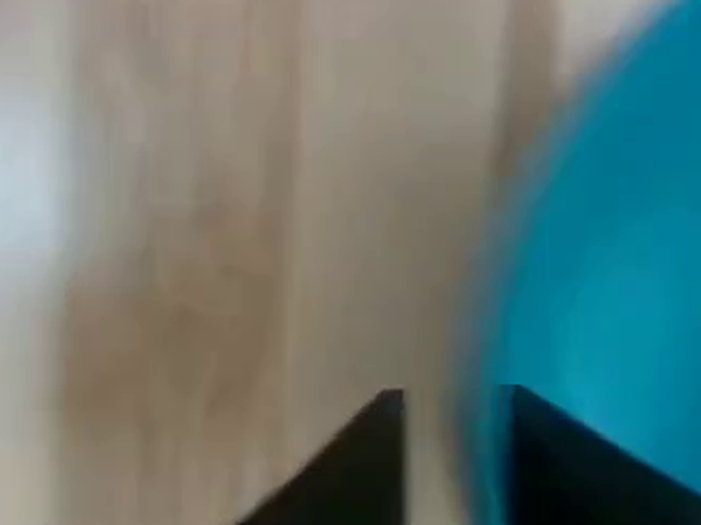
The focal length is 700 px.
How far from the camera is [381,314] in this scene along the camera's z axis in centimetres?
16.1

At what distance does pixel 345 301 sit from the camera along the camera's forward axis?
159 millimetres

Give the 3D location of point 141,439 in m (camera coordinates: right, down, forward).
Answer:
(-0.046, 0.039, 0.153)

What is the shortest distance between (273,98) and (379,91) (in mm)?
24

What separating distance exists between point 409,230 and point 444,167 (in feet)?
0.054

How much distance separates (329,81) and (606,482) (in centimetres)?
11.1

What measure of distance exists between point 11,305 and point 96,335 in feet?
0.058

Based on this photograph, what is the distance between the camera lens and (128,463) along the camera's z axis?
0.503 feet

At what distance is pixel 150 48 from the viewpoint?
0.150m

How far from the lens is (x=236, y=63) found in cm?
15.3

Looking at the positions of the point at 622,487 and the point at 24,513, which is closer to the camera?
the point at 622,487

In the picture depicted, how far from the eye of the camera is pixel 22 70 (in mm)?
146

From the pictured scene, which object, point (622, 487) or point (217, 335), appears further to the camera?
point (217, 335)

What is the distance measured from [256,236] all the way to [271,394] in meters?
0.036

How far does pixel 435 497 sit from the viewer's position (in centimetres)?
16.6

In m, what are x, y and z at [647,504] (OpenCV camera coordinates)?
(0.028, 0.023, 0.064)

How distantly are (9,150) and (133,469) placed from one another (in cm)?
7.2

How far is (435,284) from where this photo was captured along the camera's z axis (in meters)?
0.163

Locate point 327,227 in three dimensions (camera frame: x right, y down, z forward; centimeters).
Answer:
(-0.5, -0.8, 15.8)

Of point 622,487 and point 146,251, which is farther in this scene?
point 146,251

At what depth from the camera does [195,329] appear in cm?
15.4
